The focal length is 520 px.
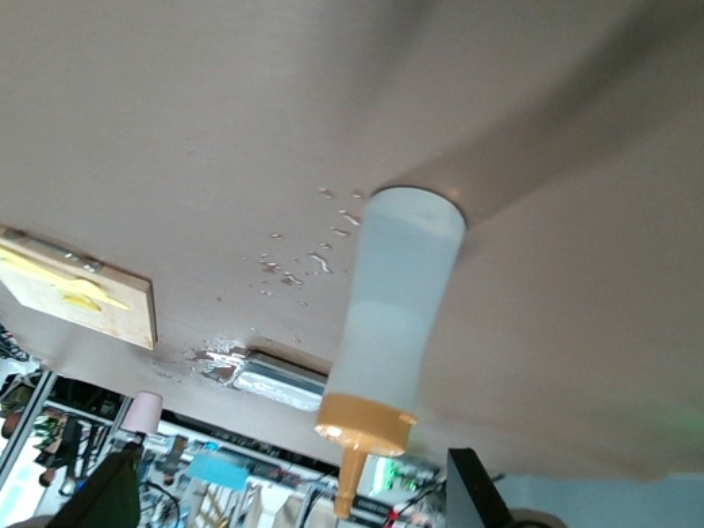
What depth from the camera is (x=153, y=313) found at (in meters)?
0.763

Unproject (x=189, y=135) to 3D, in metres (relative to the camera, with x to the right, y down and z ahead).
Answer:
(-0.111, -0.088, 0.354)

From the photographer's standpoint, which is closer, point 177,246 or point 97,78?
point 97,78

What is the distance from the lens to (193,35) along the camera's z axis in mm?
273

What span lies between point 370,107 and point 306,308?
337 millimetres

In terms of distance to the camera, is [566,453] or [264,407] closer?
[566,453]

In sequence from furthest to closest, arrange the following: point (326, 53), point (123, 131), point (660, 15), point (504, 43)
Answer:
1. point (123, 131)
2. point (326, 53)
3. point (504, 43)
4. point (660, 15)

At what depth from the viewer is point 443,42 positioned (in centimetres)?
24.1

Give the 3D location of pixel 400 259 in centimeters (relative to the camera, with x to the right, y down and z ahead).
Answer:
(2.9, -0.2, 32.2)

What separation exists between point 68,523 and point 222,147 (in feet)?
0.925

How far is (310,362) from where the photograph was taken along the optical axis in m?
0.787

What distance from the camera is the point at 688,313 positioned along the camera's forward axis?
39.3 centimetres

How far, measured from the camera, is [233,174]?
1.257ft

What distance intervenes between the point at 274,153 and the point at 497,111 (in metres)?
0.148

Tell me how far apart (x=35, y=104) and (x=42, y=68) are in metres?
0.048

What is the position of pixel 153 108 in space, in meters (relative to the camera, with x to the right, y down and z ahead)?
(-0.130, -0.102, 0.337)

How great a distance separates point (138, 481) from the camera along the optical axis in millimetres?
155

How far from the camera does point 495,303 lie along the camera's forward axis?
18.03 inches

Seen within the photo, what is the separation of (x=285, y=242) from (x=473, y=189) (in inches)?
7.41

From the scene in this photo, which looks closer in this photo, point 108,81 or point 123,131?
point 108,81

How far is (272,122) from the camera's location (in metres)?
0.320

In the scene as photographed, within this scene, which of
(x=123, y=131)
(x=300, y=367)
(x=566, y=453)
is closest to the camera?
(x=123, y=131)

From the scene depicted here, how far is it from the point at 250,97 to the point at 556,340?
0.356 metres
